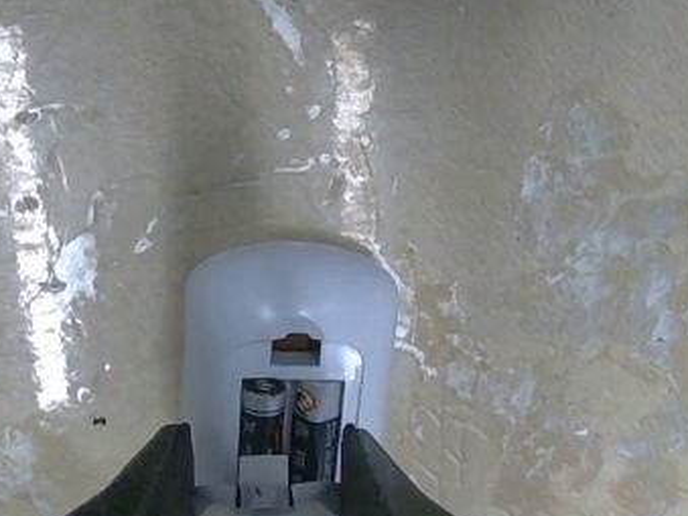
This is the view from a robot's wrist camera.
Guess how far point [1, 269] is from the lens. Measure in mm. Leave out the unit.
168
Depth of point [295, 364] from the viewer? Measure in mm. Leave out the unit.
161
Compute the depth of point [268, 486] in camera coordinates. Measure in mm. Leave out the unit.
165
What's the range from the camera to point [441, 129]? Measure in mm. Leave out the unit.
177
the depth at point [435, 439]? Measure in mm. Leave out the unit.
196
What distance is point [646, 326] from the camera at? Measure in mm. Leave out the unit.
198
